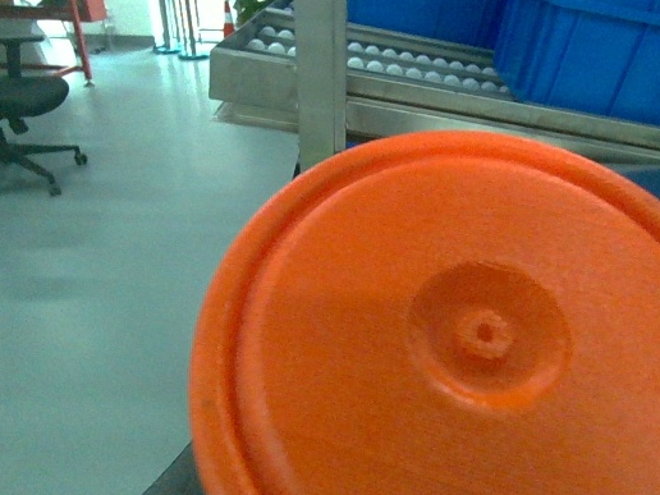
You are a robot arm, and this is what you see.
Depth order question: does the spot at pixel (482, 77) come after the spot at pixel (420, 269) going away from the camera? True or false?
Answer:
true
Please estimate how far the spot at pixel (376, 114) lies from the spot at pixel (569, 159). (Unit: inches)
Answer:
approximately 26.1 inches
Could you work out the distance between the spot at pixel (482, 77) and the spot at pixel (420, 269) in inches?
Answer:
approximately 42.1 inches
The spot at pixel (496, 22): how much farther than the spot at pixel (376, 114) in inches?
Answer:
approximately 18.2 inches
